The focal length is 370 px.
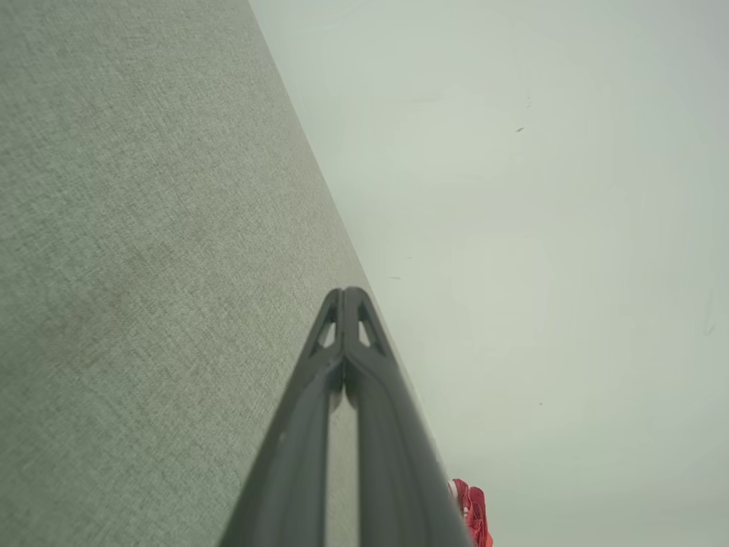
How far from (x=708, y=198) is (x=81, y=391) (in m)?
0.770

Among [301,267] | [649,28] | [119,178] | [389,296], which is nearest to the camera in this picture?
[119,178]

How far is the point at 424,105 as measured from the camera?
0.538m

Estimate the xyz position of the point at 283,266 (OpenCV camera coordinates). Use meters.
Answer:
(-0.061, -0.005, 0.279)

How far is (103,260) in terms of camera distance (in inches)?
5.54

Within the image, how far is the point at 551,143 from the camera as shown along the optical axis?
0.550 m

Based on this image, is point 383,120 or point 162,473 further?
point 383,120

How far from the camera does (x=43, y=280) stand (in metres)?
0.119

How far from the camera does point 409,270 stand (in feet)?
2.185

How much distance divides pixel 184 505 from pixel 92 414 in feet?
0.193

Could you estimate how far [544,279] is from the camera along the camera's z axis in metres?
0.653

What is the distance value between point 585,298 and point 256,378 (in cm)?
64.3

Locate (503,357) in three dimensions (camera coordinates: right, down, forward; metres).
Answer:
(0.278, 0.168, 0.741)

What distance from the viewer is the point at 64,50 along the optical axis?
14.8cm

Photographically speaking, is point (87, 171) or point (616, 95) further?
point (616, 95)

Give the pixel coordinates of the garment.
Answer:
(471, 509)

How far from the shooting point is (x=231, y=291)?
0.209 metres

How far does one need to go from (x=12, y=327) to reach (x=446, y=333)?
0.682 meters
